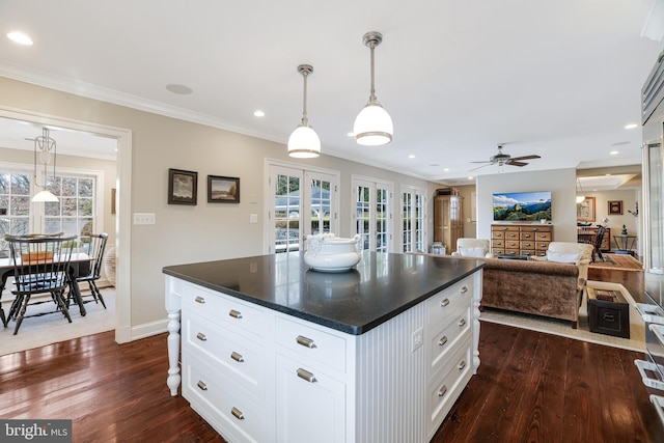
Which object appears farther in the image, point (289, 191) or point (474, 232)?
point (474, 232)

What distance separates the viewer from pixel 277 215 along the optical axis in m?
4.34

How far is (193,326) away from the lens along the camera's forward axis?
5.81ft

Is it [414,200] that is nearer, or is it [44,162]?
[44,162]

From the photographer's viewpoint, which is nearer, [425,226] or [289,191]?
[289,191]

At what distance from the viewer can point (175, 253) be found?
326 cm

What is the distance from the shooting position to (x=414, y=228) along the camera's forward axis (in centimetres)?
784

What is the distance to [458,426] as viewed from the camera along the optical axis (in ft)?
5.67

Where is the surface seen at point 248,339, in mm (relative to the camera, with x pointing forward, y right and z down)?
(1398, -395, 559)

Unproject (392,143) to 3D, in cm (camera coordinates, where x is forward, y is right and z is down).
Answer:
(484, 99, -127)

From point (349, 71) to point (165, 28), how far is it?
1.30m

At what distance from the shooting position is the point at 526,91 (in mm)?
2797

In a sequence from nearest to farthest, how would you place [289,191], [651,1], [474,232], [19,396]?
[651,1] → [19,396] → [289,191] → [474,232]

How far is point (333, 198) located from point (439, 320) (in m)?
3.83

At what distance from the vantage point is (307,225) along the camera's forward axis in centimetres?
476

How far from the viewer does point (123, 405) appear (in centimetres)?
192

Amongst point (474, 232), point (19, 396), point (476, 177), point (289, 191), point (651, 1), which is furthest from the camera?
point (474, 232)

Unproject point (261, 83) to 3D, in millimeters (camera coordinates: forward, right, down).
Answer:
(2629, -623, -1227)

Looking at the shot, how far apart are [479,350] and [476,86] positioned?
241 cm

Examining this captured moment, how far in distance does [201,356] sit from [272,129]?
3029 millimetres

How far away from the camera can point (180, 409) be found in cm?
188

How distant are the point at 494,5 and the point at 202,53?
192cm

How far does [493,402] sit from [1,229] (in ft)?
21.4
